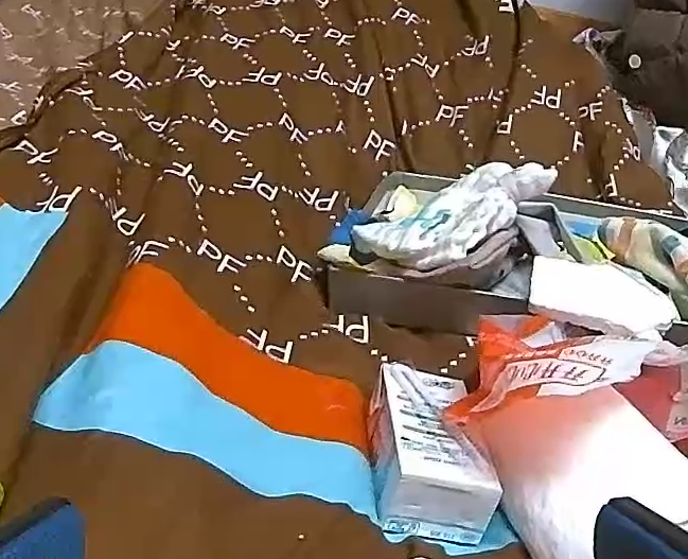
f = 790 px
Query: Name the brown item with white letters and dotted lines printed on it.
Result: a quilt or bedcover
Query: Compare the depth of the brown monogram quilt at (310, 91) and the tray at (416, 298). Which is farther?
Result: The brown monogram quilt, by depth.
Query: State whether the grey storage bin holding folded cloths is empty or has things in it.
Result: It has things in it.
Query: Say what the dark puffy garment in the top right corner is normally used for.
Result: keeping warm
